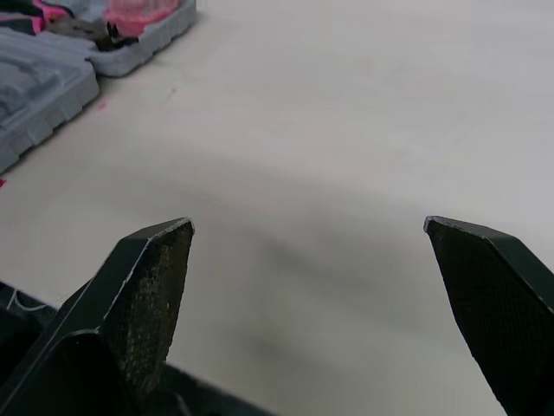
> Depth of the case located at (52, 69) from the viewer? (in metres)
It's 0.242 metres away.
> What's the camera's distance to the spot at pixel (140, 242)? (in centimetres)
It's roughly 7.0 centimetres from the lens.
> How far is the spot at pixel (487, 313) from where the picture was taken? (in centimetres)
Roughly 7.1 centimetres from the viewpoint.
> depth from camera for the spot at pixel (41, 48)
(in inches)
The depth is 9.8 inches.
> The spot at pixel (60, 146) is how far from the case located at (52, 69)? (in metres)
Roughly 0.073 metres in a straight line.
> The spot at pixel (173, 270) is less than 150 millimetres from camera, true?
yep
